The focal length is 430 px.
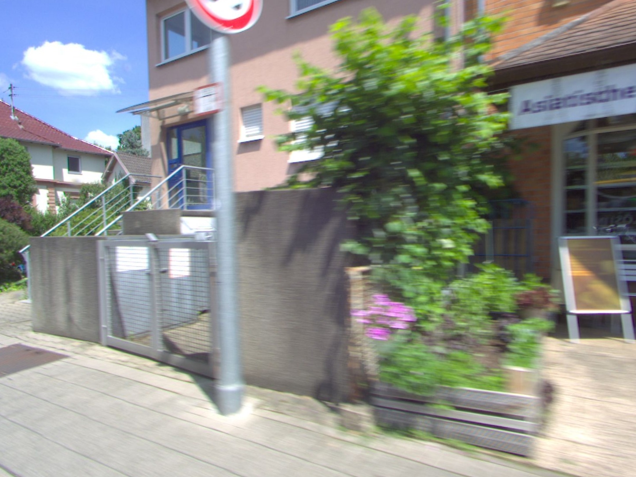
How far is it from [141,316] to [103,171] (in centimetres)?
3297

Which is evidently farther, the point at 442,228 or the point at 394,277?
the point at 442,228

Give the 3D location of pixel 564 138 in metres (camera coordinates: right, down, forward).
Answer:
(3.51, -1.36, 5.95)

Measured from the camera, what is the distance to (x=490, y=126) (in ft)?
11.8

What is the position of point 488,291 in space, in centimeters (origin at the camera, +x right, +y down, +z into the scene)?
(185, 56, 455)

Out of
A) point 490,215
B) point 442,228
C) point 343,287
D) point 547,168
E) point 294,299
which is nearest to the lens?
point 343,287

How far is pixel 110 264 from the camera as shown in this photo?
17.0 feet

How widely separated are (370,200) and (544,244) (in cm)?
413

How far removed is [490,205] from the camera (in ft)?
18.8

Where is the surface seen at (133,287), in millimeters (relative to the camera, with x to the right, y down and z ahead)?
(-2075, 530, 4929)

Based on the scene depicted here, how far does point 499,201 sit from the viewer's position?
5.62 m

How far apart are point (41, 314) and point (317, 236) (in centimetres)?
463

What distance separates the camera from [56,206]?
31.6 metres

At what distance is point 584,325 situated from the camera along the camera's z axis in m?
5.56

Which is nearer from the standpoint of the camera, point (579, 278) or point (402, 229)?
point (402, 229)

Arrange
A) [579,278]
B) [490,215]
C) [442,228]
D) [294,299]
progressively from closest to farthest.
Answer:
1. [294,299]
2. [442,228]
3. [579,278]
4. [490,215]

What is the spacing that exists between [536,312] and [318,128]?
8.75 feet

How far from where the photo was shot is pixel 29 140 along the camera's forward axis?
96.1 feet

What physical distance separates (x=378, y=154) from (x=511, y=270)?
3268mm

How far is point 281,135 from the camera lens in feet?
11.7

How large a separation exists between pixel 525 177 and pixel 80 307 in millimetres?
6329

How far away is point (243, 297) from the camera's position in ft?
12.1

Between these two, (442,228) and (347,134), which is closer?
(347,134)
